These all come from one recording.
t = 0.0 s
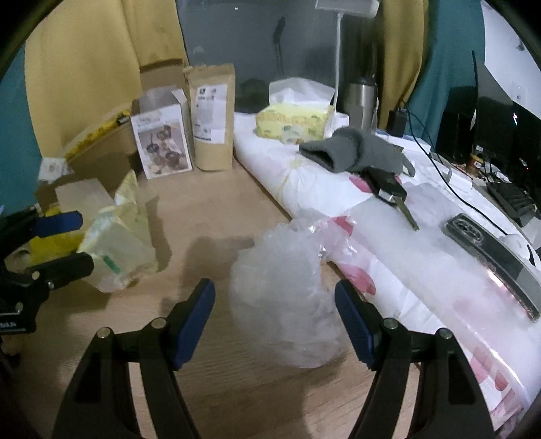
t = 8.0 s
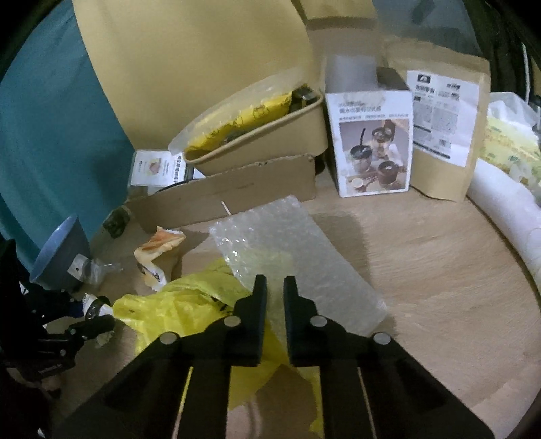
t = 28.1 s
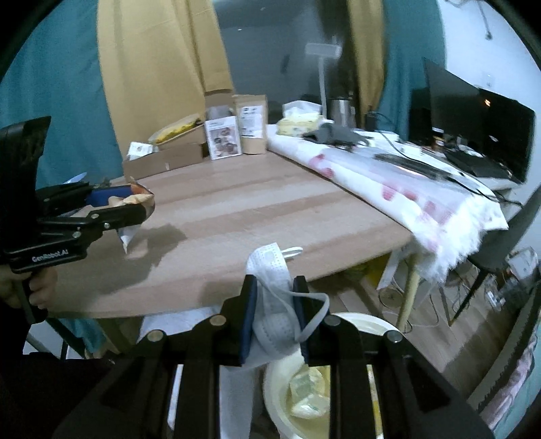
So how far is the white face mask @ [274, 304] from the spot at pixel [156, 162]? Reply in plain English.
They're about 60.1 cm apart.

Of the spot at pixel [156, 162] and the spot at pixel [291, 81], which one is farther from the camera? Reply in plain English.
The more distant is the spot at pixel [291, 81].

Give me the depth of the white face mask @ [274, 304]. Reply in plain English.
Maybe 10.3 cm.

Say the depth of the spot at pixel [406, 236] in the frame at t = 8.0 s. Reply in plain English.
It's roughly 17.6 cm from the lens.

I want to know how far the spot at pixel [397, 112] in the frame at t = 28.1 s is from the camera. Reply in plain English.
About 67.1 cm from the camera.

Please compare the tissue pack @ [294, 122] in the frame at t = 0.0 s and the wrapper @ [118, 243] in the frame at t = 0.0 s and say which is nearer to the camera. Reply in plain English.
That would be the wrapper.

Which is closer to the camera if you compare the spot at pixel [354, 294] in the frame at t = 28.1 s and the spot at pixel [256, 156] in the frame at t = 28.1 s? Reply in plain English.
The spot at pixel [256, 156] in the frame at t = 28.1 s, by the look of it.

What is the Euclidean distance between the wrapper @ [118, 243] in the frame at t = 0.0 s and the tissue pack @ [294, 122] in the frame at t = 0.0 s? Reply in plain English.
They're about 30.3 cm apart.

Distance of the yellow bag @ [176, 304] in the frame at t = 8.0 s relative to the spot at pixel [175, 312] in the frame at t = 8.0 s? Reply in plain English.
I get 0.5 cm.

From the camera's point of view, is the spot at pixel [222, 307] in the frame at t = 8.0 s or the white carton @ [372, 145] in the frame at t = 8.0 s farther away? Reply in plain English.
Farther: the white carton @ [372, 145] in the frame at t = 8.0 s

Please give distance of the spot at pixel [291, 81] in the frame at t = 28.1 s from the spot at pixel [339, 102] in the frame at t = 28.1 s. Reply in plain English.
Around 31.2 cm, point to point.

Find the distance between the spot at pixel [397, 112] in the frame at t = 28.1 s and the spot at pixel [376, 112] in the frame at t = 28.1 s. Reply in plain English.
I'd say 12.2 cm.

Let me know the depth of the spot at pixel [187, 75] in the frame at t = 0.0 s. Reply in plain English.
Its depth is about 28.7 cm.

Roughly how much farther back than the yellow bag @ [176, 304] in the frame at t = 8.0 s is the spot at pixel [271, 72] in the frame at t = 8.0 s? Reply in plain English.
Around 11.2 cm, I think.

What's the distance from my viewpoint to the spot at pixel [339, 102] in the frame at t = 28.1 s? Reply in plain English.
Around 61.1 cm.

